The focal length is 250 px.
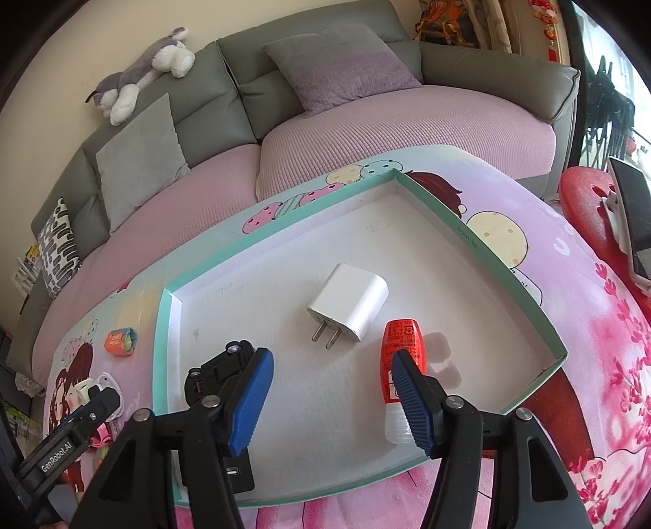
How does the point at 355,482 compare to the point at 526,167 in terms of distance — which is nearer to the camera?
the point at 355,482

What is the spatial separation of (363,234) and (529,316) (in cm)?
16.0

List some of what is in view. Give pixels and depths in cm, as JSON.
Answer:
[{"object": "tray", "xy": [480, 248], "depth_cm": 15.7}]

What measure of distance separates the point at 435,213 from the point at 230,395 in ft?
0.667

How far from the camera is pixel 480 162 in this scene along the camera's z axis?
0.866 feet

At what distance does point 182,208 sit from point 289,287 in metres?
0.430

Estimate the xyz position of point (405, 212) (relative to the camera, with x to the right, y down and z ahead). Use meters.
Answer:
(0.074, -0.074, 0.230)

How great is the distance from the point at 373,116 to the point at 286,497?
63.1 centimetres

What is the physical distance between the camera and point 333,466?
0.422ft

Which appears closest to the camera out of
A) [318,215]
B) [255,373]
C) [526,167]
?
[255,373]

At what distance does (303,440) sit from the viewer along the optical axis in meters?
0.143

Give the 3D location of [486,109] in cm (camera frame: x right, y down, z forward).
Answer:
(37.4, -42.4, 39.4)

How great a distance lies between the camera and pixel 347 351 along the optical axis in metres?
0.171

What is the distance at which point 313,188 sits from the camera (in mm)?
321

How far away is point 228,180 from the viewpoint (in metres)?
0.504

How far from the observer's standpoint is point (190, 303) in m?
0.253

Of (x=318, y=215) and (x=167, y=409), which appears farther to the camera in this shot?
(x=318, y=215)

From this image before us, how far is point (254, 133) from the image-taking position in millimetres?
760
